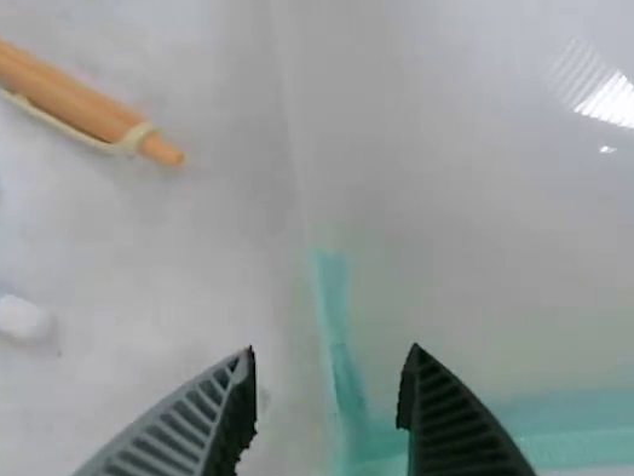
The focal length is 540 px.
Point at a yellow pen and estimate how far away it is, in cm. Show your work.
Location: (35, 81)
Edge pixels: (21, 107), (46, 63)
Size in pixels = √((46 − 21)² + (107 − 63)²) = 51 px
True size ≈ 1.5 cm
Distance = focal length × true size / size in pixels = 540 × 1.5 / 51 = 15.9 cm
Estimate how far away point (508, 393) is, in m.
0.147
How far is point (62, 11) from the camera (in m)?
0.166
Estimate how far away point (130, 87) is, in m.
0.163
